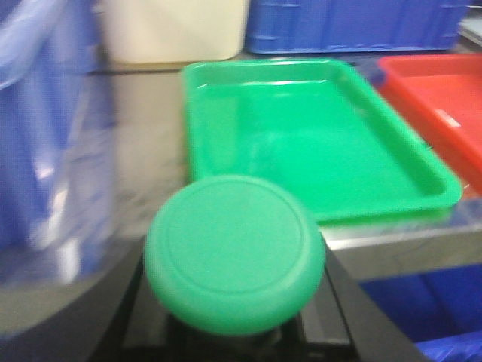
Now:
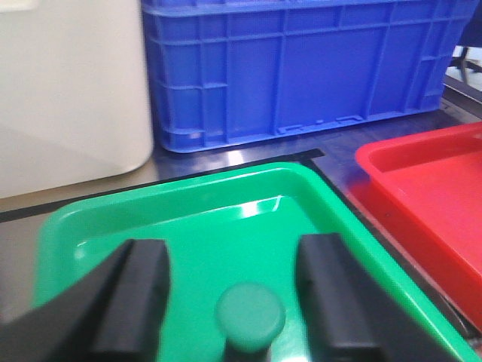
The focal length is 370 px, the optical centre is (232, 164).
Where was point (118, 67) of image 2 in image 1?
out of view
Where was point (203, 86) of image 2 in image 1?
[283, 4]
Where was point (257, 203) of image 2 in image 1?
[308, 82]
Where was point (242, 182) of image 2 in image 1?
[301, 66]
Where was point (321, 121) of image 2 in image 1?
[360, 45]
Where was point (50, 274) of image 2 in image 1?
[194, 87]
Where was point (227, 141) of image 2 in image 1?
[292, 49]
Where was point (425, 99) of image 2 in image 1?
[441, 39]
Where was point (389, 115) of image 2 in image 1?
[412, 48]
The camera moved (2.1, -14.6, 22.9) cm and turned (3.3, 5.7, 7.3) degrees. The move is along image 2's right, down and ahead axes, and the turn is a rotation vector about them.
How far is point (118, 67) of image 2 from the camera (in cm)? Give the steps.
Match in image 1: out of view, so can't triangulate
Estimated depth ≈ 34.3 cm
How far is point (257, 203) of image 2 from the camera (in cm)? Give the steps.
Match in image 1: (308, 82)
Lens distortion: small
With the camera's turn undone = (308, 82) rotated by (-3.3, -5.7, -7.3) degrees = (260, 99)
Parallax in y = 99 - 203 = -104 px
Pixels from centre = 99 - 164 = -65 px
Depth = (focal length × move down - pixels from centre × move ahead) / parallax = (370 × (-14.6) - (-65) × 22.9) / (-104) = (-5402 - (-1488.5)) / (-104) = -3913.5 / (-104) = 37.6 cm
